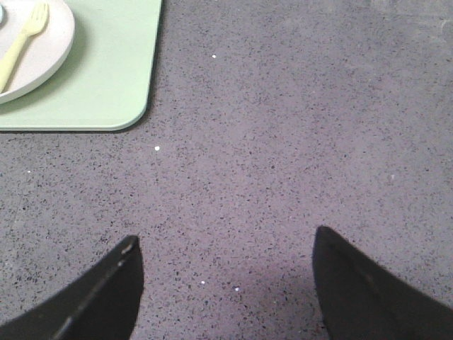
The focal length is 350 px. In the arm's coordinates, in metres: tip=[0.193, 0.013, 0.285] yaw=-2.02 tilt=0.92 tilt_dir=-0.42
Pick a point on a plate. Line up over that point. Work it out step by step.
Plate: at (46, 52)
Where the gripper would land: (244, 329)
Offset right in the image ≈ -0.224 m
Offset up in the image ≈ 0.304 m
Image right, in the arm's axes = (cos(yaw), sin(yaw)) = (cos(-2.02), sin(-2.02)) = (-0.434, -0.901)
Image up, in the arm's axes = (-sin(yaw), cos(yaw)) = (0.901, -0.434)
Move = offset right * image right + offset up * image up = -0.224 * (-0.434, -0.901) + 0.304 * (0.901, -0.434) = (0.371, 0.070) m
Target = tip + move = (0.193, 0.013) + (0.371, 0.070) = (0.564, 0.083) m
Length of the move = sqrt(0.371^2 + 0.070^2) = 0.378 m
Already lined up (within 0.02 m)? 0.378 >= 0.02, so no
